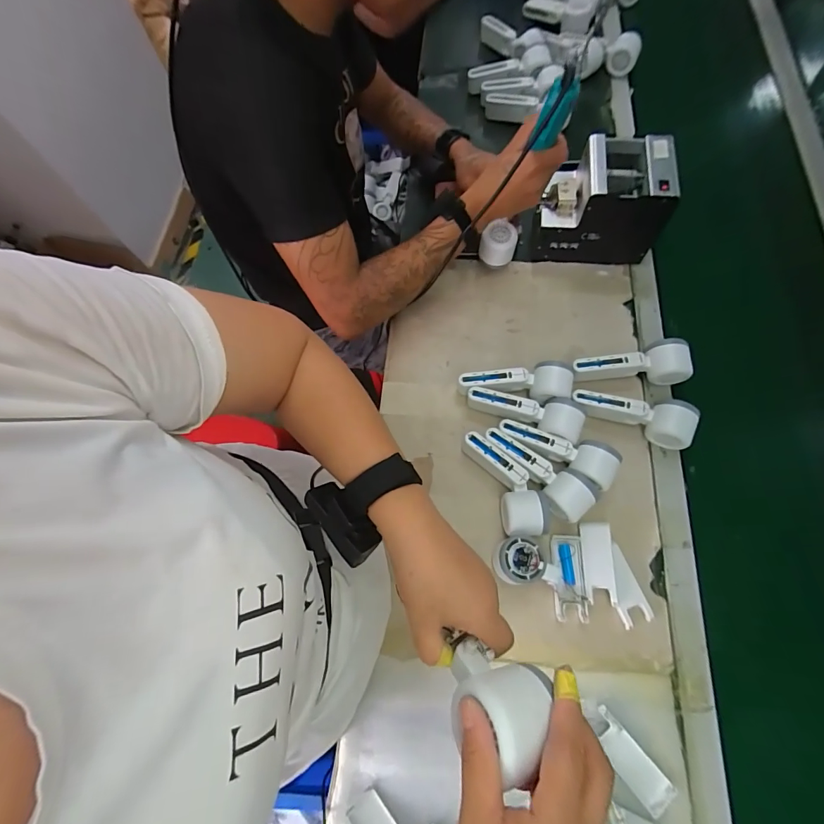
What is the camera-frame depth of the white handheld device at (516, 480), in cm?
58.4
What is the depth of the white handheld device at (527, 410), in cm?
61.7
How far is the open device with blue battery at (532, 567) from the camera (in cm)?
53.7
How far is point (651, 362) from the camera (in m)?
0.610
